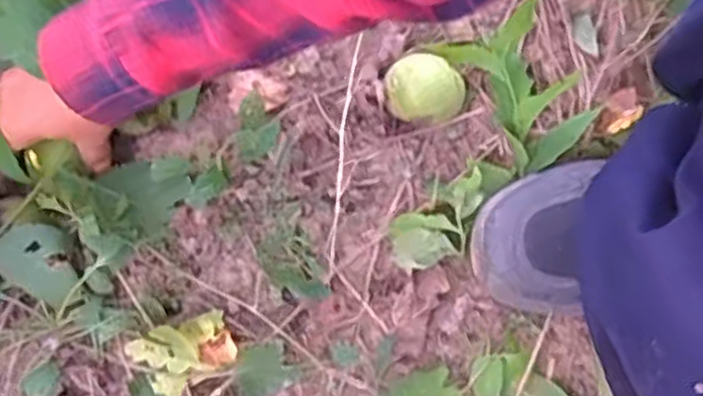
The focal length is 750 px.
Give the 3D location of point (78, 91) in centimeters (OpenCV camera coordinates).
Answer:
(-14.4, -5.6, 39.3)

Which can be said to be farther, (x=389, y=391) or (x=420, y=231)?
(x=420, y=231)

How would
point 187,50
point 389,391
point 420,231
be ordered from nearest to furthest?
point 187,50
point 389,391
point 420,231

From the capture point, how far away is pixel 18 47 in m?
0.394

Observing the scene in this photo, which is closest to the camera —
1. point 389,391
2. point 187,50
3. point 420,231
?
point 187,50

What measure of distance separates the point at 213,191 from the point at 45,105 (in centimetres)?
10.6

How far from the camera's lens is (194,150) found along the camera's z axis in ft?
1.632

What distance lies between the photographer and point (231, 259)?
484 millimetres

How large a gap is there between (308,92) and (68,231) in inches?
7.08

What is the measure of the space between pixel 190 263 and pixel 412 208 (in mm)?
152

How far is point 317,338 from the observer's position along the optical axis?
0.487 metres

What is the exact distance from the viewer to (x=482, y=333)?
1.632ft

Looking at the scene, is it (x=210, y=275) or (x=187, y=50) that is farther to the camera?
(x=210, y=275)

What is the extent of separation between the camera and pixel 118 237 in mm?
458

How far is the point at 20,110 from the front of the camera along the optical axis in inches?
16.93

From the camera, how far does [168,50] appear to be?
38.1 centimetres

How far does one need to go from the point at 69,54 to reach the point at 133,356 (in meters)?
0.186

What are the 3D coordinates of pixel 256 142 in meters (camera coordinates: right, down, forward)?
(-0.059, -0.034, 0.466)

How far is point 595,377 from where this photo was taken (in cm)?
48.8

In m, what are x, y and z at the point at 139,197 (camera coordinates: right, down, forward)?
(-0.140, 0.000, 0.492)

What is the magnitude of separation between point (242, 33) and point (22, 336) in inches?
9.70

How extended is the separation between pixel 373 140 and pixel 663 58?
0.241 m
